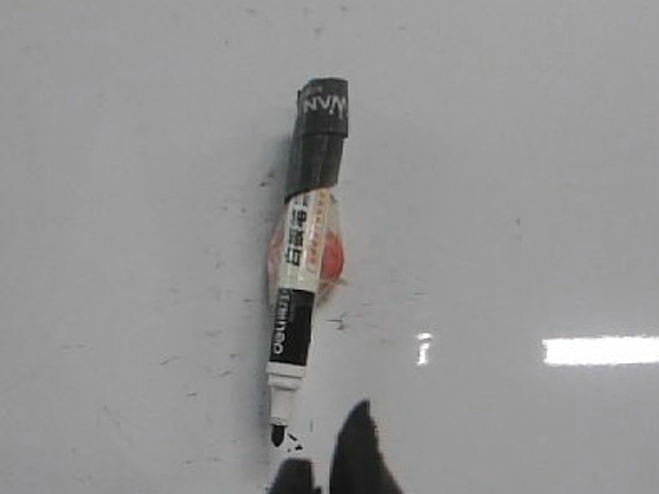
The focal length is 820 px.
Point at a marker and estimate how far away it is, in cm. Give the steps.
Position in the image: (321, 126)
Opposite edges: (278, 445), (327, 79)
Size in pixels = √((327 − 278)² + (445 − 79)²) = 369 px
Real size ≈ 13.8 cm
Depth = focal length × real size / size in pixels = 820 × 13.8 / 369 = 30.7 cm
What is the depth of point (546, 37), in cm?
34.6
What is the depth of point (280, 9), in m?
0.350
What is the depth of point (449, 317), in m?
0.328
